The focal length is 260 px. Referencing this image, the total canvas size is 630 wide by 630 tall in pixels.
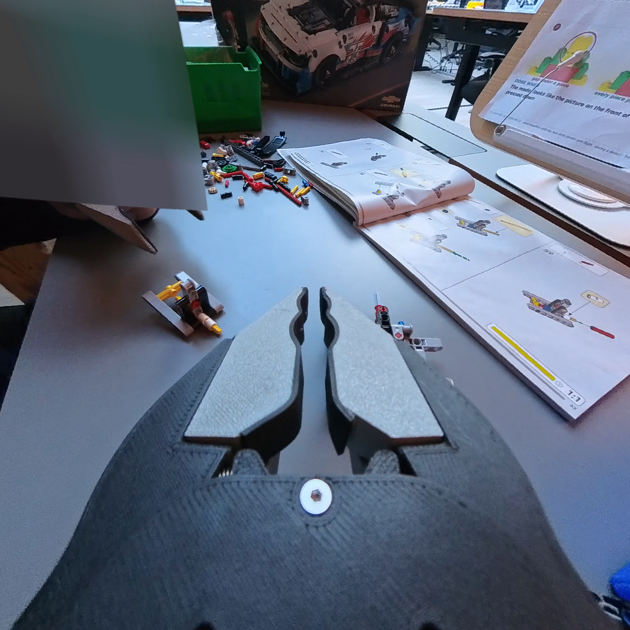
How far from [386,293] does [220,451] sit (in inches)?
8.81

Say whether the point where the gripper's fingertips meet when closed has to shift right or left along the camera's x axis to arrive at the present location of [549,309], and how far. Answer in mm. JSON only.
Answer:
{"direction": "right", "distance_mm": 217}

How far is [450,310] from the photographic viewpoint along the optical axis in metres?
0.241

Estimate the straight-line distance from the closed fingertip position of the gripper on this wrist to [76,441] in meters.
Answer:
0.177

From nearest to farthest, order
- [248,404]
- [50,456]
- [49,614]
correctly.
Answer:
[49,614] → [248,404] → [50,456]

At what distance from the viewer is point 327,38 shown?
1.924 feet

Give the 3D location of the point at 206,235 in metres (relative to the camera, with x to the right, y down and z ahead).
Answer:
(-0.128, -0.093, 0.310)

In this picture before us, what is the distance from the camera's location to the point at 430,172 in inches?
15.08

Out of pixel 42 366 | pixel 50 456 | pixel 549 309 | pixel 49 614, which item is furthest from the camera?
pixel 549 309

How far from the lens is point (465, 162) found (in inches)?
18.45

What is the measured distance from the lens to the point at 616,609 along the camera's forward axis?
123 millimetres

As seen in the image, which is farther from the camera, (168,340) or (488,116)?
(488,116)

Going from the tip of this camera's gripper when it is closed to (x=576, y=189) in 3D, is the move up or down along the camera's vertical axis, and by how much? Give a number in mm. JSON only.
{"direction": "up", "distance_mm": 169}

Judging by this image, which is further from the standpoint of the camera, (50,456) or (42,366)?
(42,366)

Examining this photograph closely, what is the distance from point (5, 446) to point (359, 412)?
0.231 metres

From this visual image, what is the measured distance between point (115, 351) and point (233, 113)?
0.510 metres

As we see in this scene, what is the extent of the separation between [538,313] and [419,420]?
24.7 centimetres

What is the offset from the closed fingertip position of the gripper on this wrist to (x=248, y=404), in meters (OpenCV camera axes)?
(-0.018, 0.038, -0.081)

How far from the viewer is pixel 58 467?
15.7 centimetres

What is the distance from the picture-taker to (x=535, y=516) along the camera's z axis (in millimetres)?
51

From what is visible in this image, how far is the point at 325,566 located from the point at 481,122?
0.519 meters

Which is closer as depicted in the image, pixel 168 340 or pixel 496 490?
pixel 496 490

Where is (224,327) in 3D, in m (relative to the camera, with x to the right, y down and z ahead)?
(-0.078, 0.011, 0.227)

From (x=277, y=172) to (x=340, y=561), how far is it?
470 mm

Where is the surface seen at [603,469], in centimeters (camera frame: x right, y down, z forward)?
(17.9, 9.6, 16.4)

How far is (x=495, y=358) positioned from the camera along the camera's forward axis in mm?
214

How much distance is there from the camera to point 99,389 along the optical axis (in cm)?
18.9
